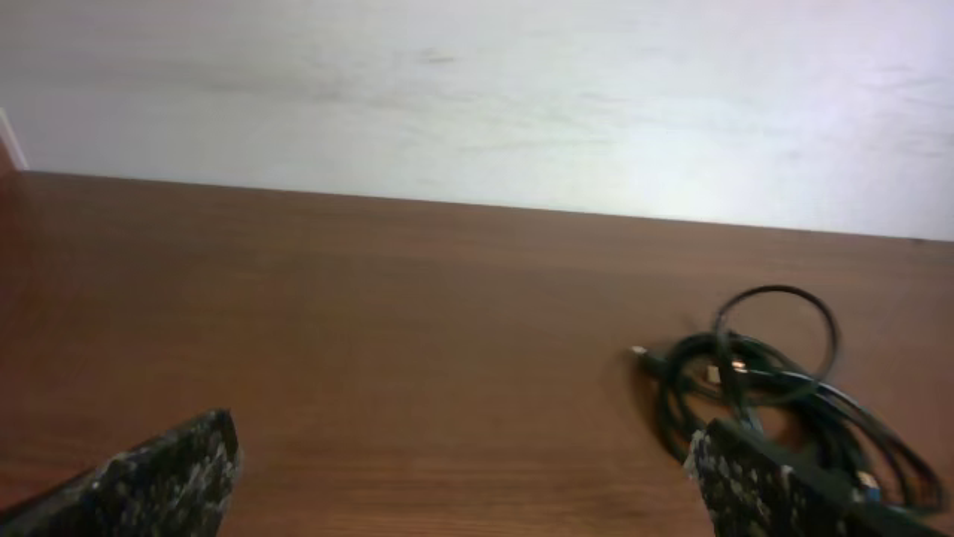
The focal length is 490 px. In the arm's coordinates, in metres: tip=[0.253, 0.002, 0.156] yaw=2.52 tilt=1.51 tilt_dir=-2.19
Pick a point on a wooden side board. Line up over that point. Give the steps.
Wooden side board: at (403, 330)
Spot straight below the gripper: below the picture
Gap right in the picture ≈ -0.050 m
Gap up in the picture ≈ 0.251 m
Picture right, in the arm's axes = (cos(yaw), sin(yaw)) = (cos(2.52), sin(2.52)) = (-0.813, 0.582)
Picture up, in the arm's axes = (-sin(yaw), cos(yaw)) = (-0.582, -0.813)
Move = gap right * picture right + gap up * picture up = -0.050 * (-0.813, 0.582) + 0.251 * (-0.582, -0.813) = (-0.105, -0.233) m
New position = tip + move = (0.253, 0.002) + (-0.105, -0.233) = (0.148, -0.231) m
Distance to move = sqrt((-0.105)^2 + (-0.233)^2) = 0.256 m
Already lined up (within 0.02 m)? 0.256 >= 0.02, so no
